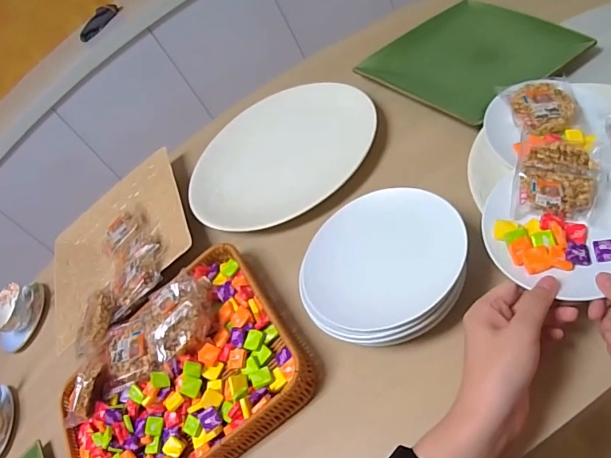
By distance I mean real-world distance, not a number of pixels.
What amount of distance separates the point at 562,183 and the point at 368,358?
0.268m

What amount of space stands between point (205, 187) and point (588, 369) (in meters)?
0.595

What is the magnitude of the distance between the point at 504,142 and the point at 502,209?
0.147m

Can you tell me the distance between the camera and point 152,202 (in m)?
0.832

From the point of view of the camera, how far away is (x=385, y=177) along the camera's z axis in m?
0.640

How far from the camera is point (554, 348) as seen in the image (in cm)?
40.2

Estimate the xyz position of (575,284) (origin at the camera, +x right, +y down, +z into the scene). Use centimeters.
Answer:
(23.4, 4.0, 38.2)

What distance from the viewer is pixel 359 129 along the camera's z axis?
2.211ft

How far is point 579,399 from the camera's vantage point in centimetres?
38.6

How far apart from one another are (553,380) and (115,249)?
680mm

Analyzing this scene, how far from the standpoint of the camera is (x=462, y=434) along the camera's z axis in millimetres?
325

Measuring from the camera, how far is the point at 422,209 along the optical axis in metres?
0.503

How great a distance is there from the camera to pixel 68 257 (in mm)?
850

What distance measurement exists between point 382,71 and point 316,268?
424 mm

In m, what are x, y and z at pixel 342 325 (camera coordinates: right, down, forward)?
(0.035, 0.094, 0.472)

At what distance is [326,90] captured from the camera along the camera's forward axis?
2.439 feet

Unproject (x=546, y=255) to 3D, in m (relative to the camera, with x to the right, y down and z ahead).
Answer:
(0.213, 0.017, 0.402)
